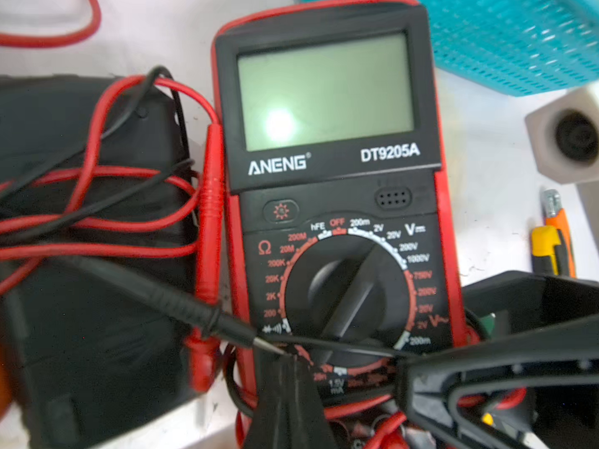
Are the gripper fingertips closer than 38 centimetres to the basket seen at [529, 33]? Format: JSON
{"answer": true}
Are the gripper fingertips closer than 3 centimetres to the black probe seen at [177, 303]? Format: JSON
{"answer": false}
